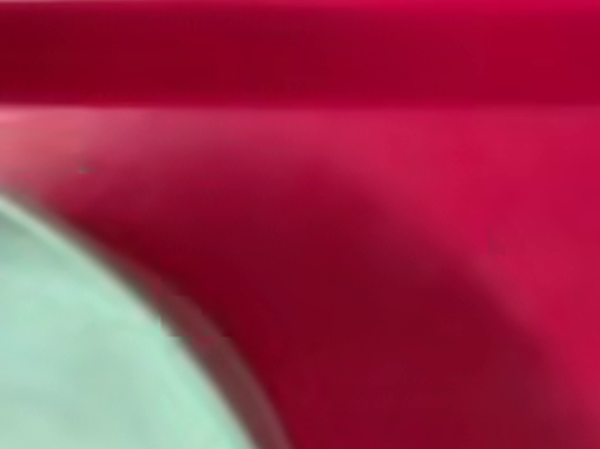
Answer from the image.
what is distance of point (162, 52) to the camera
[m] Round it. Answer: 0.12 m
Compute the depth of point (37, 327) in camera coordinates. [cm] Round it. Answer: 12 cm
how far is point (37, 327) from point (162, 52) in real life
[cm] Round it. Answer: 4 cm
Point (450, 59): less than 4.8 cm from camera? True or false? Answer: false
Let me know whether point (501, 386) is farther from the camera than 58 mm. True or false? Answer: true
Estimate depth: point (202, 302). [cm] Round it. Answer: 13 cm
